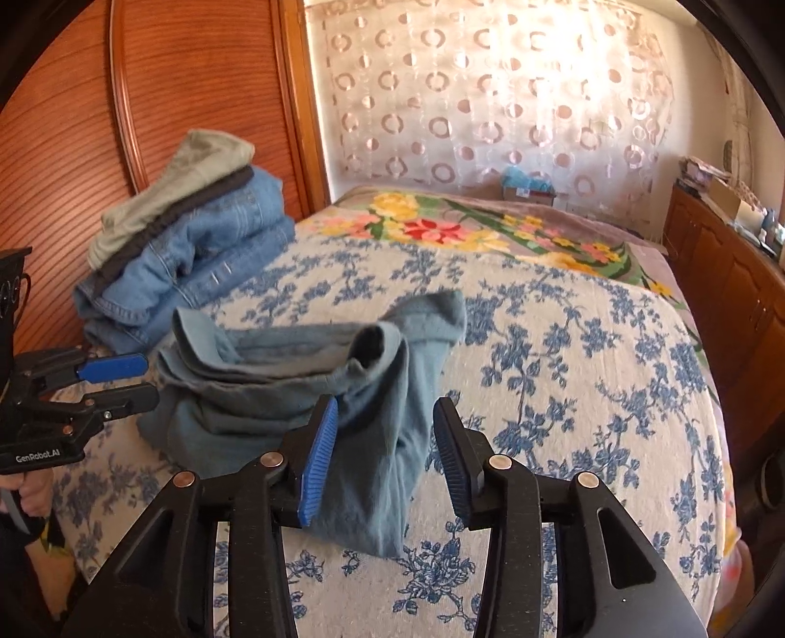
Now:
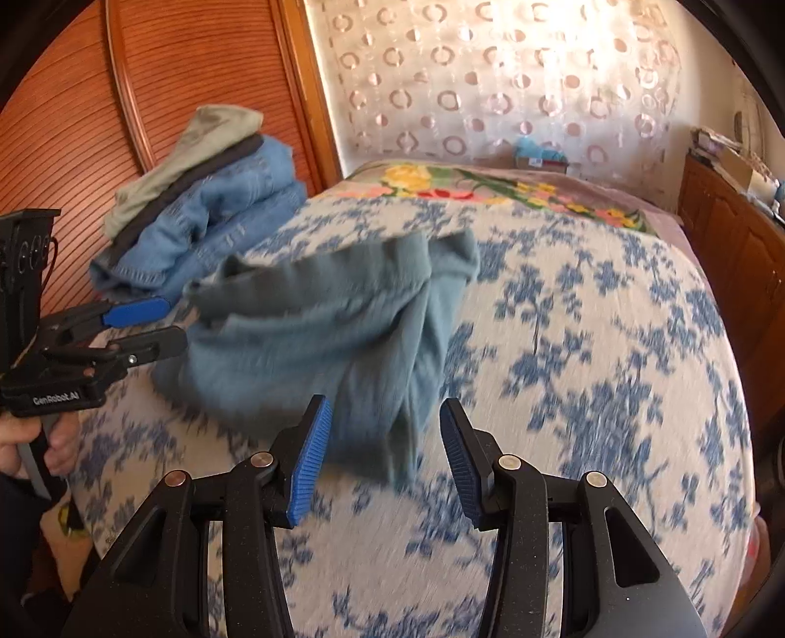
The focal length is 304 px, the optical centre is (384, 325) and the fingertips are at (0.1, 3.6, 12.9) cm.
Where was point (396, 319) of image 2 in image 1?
[381, 392]
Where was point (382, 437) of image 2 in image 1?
[370, 507]
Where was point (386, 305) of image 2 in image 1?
[372, 377]
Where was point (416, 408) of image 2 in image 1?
[403, 481]
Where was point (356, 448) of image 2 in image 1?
[346, 520]
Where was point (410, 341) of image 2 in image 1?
[395, 411]
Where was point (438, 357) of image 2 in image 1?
[424, 431]
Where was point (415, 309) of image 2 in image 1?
[400, 379]
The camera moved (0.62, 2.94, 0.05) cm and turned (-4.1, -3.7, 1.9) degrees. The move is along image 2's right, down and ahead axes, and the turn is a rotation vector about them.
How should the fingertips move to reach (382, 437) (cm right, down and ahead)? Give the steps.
In image 1: (370, 507)
Lens distortion: too large to triangulate
Depth ≈ 12.9 cm
Right of the camera ≈ -0.1 cm
Down from the camera ≈ 5.0 cm
From the fingertips = (right, down, depth) − fingertips = (-0.1, 5.0, 12.9) − (0.1, 3.6, 12.9) = (-0.2, 1.4, 0.0) cm
If I closed now, would that point be between the fingertips? maybe
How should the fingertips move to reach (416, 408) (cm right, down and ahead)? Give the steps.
In image 1: (403, 481)
Lens distortion: too large to triangulate
Depth ≈ 14.4 cm
Right of the camera ≈ 1.6 cm
Down from the camera ≈ 4.1 cm
From the fingertips = (right, down, depth) − fingertips = (1.6, 4.1, 14.4) − (0.1, 3.6, 12.9) = (1.5, 0.5, 1.5) cm
If I closed now, would that point be between the fingertips? maybe
